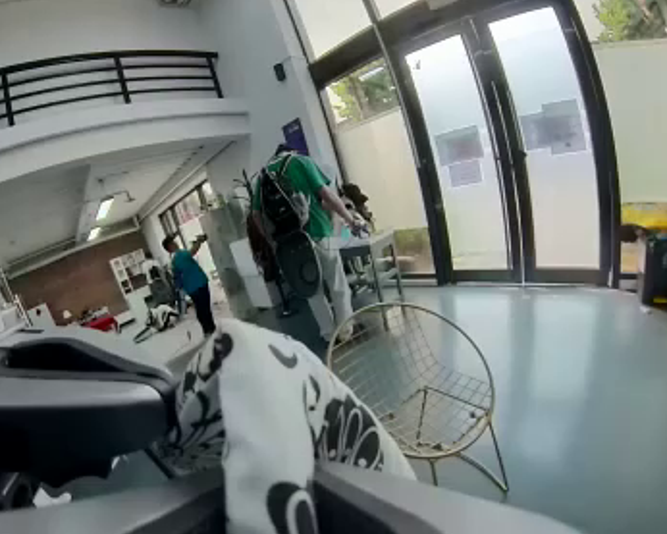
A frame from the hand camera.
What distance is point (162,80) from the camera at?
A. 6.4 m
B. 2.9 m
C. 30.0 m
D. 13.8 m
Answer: B. 2.9 m
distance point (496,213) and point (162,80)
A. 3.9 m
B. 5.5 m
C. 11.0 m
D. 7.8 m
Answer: A. 3.9 m
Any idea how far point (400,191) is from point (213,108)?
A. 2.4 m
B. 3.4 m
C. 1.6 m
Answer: A. 2.4 m
